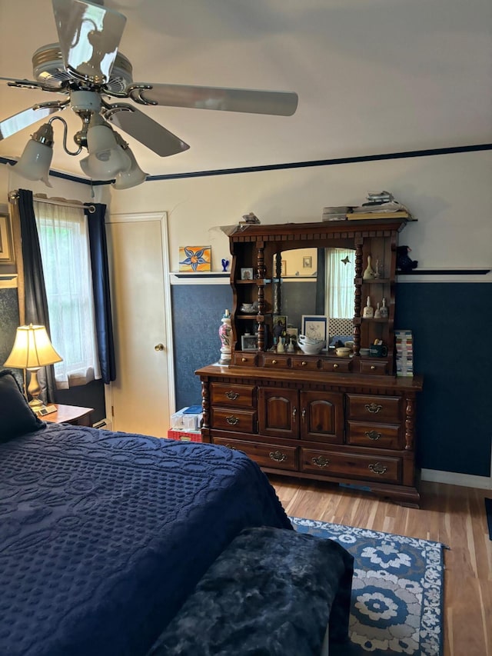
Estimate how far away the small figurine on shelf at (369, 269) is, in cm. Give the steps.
Edge pixels: (369, 255), (369, 279)
Actual size ≈ 17.7 cm
Apparent size = 279 - 255 = 24 px
Focal length ≈ 470 px
Distance = focal length * actual size / apparent size = 470 * 17.7 / 24 = 346.6 cm
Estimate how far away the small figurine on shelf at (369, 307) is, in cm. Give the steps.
Edge pixels: (369, 296), (367, 318)
Actual size ≈ 16.3 cm
Apparent size = sqrt((369 - 367)^2 + (318 - 296)^2) = 22 px
Distance = focal length * actual size / apparent size = 470 * 16.3 / 22 = 348.2 cm
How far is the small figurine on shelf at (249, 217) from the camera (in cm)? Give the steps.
Edge pixels: (239, 221), (260, 221)
Actual size ≈ 16.5 cm
Apparent size = 260 - 239 = 21 px
Distance = focal length * actual size / apparent size = 470 * 16.5 / 21 = 369.3 cm
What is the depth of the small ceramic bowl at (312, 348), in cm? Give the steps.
Edge pixels: (297, 342), (323, 346)
Actual size ≈ 20.2 cm
Apparent size = sqrt((323 - 297)^2 + (346 - 342)^2) = 26 px
Distance = focal length * actual size / apparent size = 470 * 20.2 / 26 = 365.2 cm
